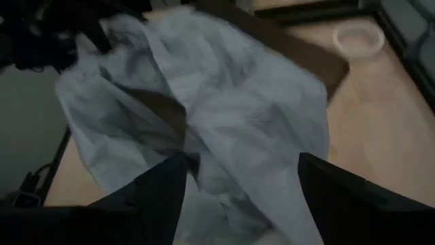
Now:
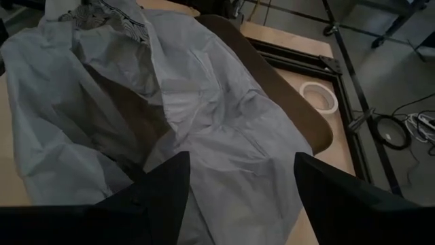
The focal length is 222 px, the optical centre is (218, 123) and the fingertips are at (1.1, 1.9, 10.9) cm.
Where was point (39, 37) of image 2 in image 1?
[77, 74]
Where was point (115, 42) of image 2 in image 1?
[130, 58]
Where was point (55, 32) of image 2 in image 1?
[86, 67]
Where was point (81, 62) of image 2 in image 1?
[111, 83]
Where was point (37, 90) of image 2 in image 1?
[84, 110]
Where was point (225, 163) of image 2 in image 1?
[231, 119]
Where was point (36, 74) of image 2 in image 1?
[81, 100]
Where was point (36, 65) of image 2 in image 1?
[80, 94]
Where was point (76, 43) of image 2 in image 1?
[103, 70]
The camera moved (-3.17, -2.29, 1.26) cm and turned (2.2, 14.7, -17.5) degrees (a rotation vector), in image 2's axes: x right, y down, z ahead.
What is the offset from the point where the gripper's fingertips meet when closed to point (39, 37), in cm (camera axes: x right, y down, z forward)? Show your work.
In image 1: (77, 74)
Lens distortion: small
Without the rotation = (77, 74) rotated by (-2.2, -14.7, 17.5) degrees = (10, 15)
Parallax in x = 10 − 39 = -29 px
Pixels from centre = 10 − 218 = -208 px
Depth = (focal length × move right − pixels from centre × move ahead) ÷ parallax = (222 × (-3.17) − (-208) × 1.26) ÷ (-29) = (-703.74 − (-262.08)) ÷ (-29) = -441.66 ÷ (-29) = 15.2 cm
Right of the camera ≈ -12.5 cm
Down from the camera ≈ -6.0 cm
From the fingertips = (right, down, depth) − fingertips = (-12.5, -6.0, 15.2) − (1.1, 1.9, 10.9) = (-13.6, -7.9, 4.3) cm
Between the fingers? no
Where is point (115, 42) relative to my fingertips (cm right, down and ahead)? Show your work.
In image 1: (130, 58)
Lens distortion: small
Without the rotation = (130, 58) rotated by (-2.2, -14.7, 17.5) degrees = (85, 23)
Parallax in x = 85 − 115 = -30 px
Pixels from centre = 85 − 218 = -133 px
Depth = (focal length × move right − pixels from centre × move ahead) ÷ parallax = (222 × (-3.17) − (-133) × 1.26) ÷ (-30) = (-703.74 − (-167.58)) ÷ (-30) = -536.16 ÷ (-30) = 17.9 cm
Right of the camera ≈ -8.5 cm
Down from the camera ≈ -6.6 cm
From the fingertips = (right, down, depth) − fingertips = (-8.5, -6.6, 17.9) − (1.1, 1.9, 10.9) = (-9.6, -8.5, 7.0) cm
Between the fingers? no
